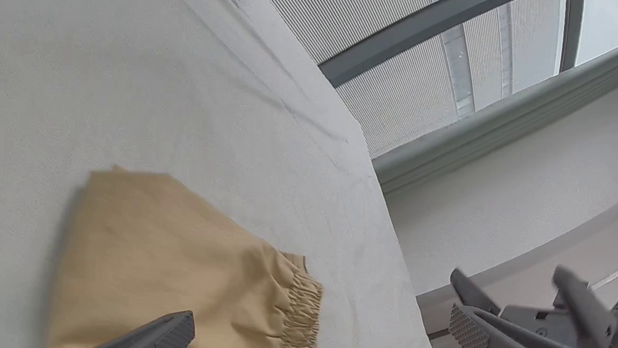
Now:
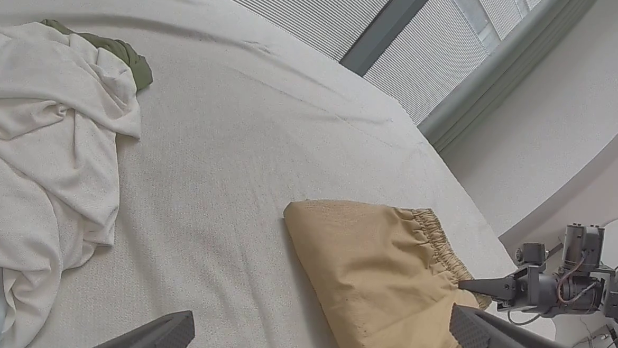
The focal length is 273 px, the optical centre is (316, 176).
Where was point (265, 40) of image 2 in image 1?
out of view
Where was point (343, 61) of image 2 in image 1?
[321, 65]
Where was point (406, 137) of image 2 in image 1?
[356, 164]
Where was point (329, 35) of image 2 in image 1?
[316, 37]
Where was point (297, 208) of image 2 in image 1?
[125, 187]
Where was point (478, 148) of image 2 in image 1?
[423, 203]
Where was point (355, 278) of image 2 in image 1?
out of view
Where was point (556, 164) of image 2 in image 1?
[494, 243]
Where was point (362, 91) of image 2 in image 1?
[326, 98]
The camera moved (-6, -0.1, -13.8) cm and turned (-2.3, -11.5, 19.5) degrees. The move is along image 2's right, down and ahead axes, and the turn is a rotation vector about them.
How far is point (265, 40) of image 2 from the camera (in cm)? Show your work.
Match in image 1: out of view, so can't triangulate
Depth ≈ 74.6 cm
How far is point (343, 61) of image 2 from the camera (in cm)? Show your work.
Match in image 1: (321, 65)
Lens distortion: too large to triangulate
Depth ≈ 144.0 cm
